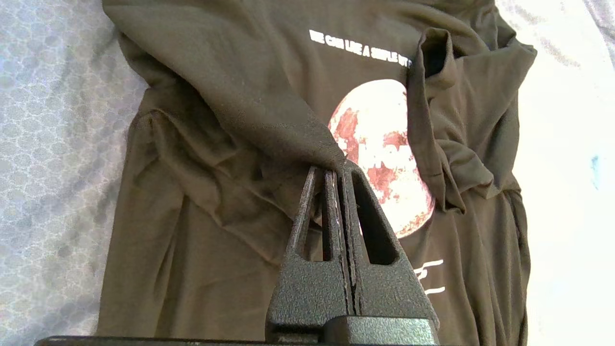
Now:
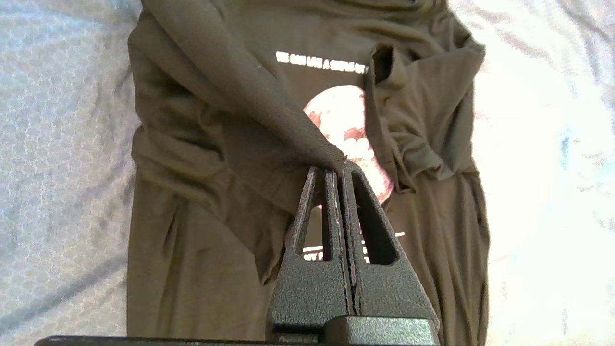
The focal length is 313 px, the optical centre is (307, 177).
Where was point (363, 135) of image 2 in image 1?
[405, 142]
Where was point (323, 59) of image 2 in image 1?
[362, 46]
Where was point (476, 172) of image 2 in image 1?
[518, 189]
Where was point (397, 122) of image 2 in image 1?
[441, 128]
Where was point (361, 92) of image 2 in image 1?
[404, 89]
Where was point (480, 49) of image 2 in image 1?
[531, 48]
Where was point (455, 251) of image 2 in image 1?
[496, 281]
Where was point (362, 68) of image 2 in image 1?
[405, 60]
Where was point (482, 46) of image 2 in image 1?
[531, 46]
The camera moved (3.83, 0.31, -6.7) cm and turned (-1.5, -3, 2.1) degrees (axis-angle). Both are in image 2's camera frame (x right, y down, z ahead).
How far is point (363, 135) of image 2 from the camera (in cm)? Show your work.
Match in image 1: (405, 142)
Lens distortion: small
Corrected for the turn = (405, 142) rotated by (1.5, 3, -2.1) degrees = (422, 129)
Parallax in x = 422 - 363 = 59 px
Pixels from centre = 422 - 307 = 115 px
Depth = (focal length * move right - pixels from centre * move ahead) / parallax = (313 * 3.83 - 115 * (-6.7)) / 59 = (1198.79 - (-770.5)) / 59 = 1969.29 / 59 = 33.4 cm
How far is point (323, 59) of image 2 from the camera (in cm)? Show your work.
Match in image 1: (362, 46)
Lens distortion: small
Corrected for the turn = (362, 46) rotated by (1.5, 3, -2.1) degrees = (375, 33)
Parallax in x = 375 - 323 = 52 px
Pixels from centre = 375 - 307 = 68 px
Depth = (focal length * move right - pixels from centre * move ahead) / parallax = (313 * 3.83 - 68 * (-6.7)) / 52 = (1198.79 - (-455.6)) / 52 = 1654.39 / 52 = 31.8 cm
